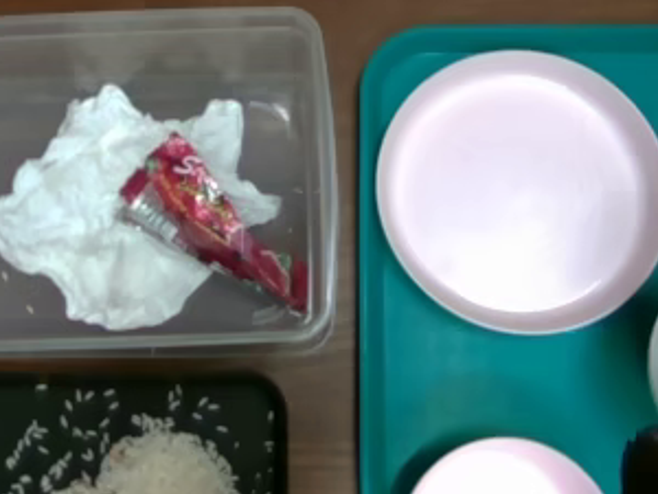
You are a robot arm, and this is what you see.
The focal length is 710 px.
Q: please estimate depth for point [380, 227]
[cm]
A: 47.3 centimetres
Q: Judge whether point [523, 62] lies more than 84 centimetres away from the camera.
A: nope
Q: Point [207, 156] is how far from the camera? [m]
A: 0.465 metres
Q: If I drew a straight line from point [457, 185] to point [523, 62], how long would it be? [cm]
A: 9.5 centimetres
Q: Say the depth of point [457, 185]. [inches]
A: 18.9 inches
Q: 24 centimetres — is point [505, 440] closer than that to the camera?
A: nope
